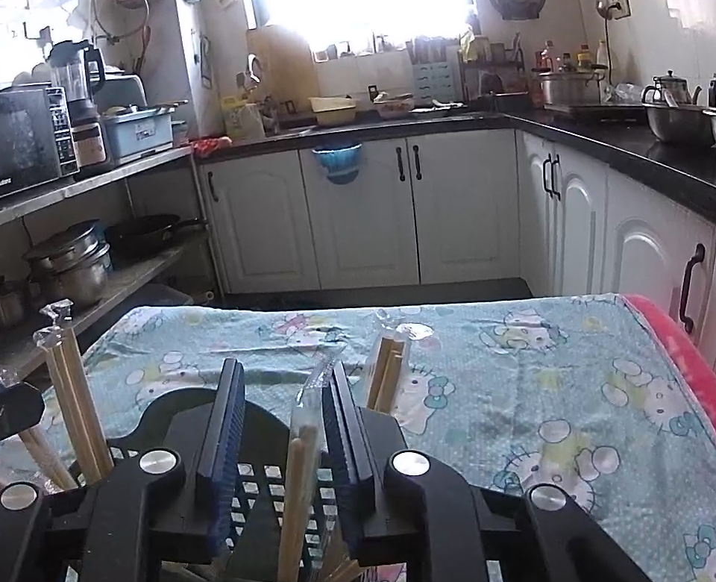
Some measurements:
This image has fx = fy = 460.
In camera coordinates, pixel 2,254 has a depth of 43.7 inches.
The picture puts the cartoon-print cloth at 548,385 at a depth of 16.9 inches.
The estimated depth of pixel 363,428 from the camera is 3.8 inches.
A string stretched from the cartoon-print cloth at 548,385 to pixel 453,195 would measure 51.6 inches.
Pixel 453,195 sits 65.0 inches from the camera.
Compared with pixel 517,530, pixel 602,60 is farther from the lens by 54.7 inches.
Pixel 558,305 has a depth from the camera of 22.6 inches.
